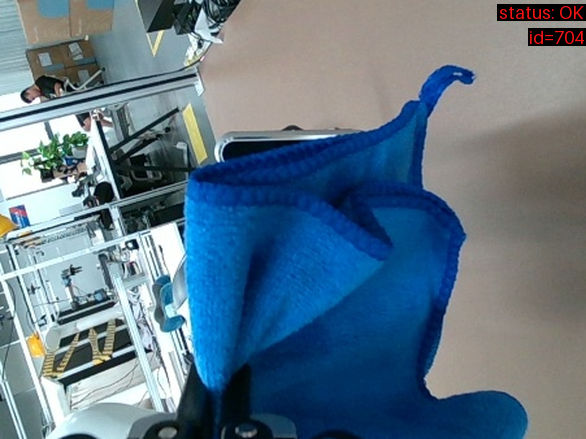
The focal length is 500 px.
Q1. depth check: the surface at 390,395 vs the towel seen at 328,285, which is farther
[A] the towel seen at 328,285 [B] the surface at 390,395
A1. [B]

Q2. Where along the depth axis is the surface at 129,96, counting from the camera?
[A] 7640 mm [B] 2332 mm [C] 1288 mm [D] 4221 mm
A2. [C]

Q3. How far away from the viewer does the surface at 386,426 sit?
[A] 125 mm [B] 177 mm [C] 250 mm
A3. [B]

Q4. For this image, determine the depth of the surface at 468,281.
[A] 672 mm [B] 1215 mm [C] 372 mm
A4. [A]

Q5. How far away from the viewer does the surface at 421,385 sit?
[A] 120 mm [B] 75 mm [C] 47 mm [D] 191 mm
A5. [D]

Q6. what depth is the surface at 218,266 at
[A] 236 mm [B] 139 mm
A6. [B]

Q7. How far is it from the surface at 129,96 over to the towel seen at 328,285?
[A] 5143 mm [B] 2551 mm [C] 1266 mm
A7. [C]

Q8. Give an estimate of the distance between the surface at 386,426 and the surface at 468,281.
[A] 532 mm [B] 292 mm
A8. [A]

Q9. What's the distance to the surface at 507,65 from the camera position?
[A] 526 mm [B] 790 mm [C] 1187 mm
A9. [A]

